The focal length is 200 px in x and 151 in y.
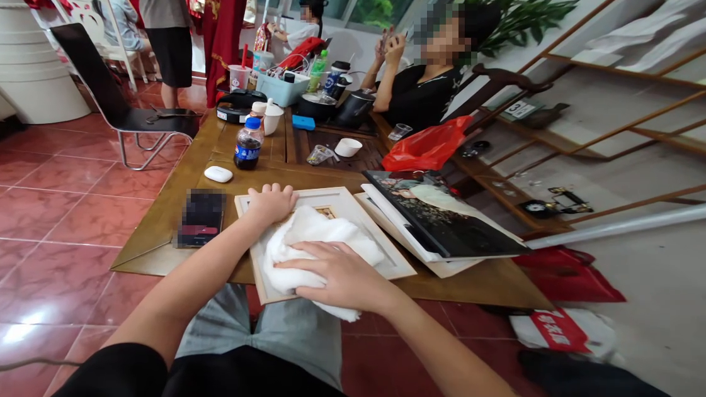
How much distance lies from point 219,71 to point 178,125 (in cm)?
67.9

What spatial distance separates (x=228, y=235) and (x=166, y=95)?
189.4 cm

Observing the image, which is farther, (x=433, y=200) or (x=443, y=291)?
(x=433, y=200)

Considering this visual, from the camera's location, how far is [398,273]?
1.280ft

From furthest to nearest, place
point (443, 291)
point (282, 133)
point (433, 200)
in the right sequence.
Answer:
point (282, 133) → point (433, 200) → point (443, 291)

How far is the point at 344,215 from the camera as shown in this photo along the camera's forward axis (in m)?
0.45

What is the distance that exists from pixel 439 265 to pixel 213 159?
57.4cm

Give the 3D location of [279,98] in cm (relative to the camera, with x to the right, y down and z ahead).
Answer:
(-28.7, -56.5, 83.3)

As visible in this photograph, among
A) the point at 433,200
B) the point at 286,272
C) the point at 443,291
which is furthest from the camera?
the point at 433,200

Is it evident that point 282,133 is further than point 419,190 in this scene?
Yes

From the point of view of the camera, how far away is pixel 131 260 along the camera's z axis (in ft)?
0.65

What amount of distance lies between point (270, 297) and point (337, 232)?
0.595ft

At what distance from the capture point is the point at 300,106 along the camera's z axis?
35.31 inches

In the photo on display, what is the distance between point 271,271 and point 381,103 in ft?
3.94

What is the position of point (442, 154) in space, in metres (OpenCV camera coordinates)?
(0.250, -0.180, 0.830)

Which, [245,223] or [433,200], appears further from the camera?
[433,200]

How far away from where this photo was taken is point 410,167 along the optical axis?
0.85m

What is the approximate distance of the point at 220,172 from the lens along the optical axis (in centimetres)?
38.6

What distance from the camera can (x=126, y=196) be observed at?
2.653 ft

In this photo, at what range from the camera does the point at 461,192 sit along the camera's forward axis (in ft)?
6.05

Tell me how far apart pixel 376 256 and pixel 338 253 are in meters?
0.11

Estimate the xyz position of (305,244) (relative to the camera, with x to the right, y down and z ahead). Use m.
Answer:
(-0.062, 0.089, 0.291)

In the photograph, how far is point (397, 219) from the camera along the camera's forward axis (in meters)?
0.50
